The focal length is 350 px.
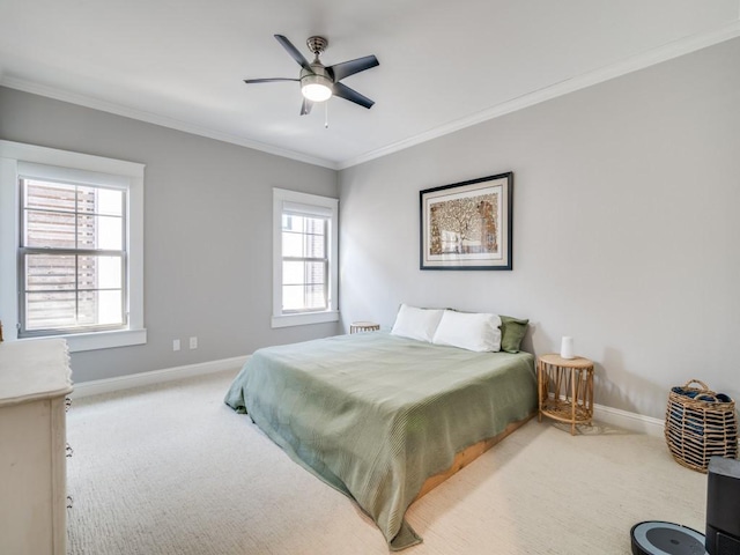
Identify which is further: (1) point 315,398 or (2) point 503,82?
(2) point 503,82

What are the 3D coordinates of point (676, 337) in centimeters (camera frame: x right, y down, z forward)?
(215, 42, 244)

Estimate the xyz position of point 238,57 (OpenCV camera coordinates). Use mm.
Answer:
(-957, -1606, 2531)

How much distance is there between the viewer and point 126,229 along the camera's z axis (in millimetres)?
3465

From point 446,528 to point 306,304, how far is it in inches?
143

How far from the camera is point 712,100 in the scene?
2.30m

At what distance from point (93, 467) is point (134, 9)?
9.13 ft

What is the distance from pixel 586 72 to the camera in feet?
8.94

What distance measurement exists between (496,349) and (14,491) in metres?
3.00

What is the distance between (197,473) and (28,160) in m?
2.96

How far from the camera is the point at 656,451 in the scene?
7.58 ft

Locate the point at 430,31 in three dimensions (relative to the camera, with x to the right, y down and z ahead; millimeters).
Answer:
(397, -1609, 2273)

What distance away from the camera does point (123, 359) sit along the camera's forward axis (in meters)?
3.43

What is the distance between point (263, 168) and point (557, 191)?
10.9ft

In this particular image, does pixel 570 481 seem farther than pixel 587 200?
No

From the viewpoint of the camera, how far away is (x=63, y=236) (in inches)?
124

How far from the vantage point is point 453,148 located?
12.3 feet

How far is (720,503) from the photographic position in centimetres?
118

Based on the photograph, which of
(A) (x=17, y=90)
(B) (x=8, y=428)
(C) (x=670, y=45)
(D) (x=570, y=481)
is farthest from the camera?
(A) (x=17, y=90)

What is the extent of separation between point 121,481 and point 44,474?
3.53 feet

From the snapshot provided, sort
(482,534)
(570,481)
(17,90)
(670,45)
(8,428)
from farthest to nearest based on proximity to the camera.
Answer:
(17,90) → (670,45) → (570,481) → (482,534) → (8,428)

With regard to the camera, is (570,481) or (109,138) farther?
(109,138)

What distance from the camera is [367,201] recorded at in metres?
4.73
